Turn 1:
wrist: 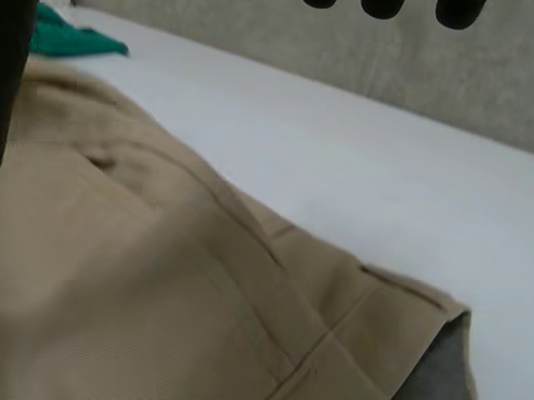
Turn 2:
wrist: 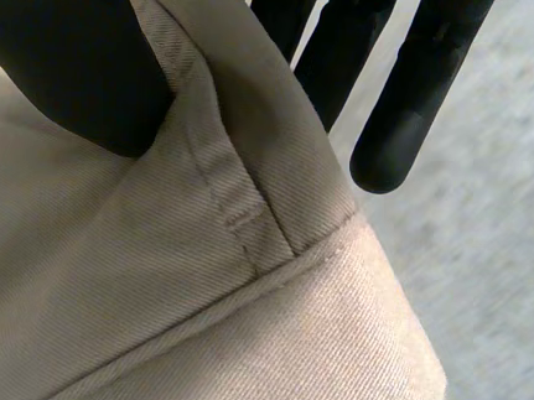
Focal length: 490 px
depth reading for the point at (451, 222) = 0.622 meters
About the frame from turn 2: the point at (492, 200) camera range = 0.610 meters
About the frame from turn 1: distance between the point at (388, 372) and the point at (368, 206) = 0.166 meters
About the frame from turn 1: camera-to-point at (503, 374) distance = 0.257 meters
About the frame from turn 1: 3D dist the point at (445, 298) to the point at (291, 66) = 0.479 meters
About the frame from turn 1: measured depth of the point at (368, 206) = 0.383 meters
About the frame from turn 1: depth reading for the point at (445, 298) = 0.285 meters
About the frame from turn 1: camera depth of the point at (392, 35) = 0.607 meters
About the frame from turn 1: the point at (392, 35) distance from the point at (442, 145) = 0.164 meters
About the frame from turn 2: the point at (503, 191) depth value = 0.608 meters
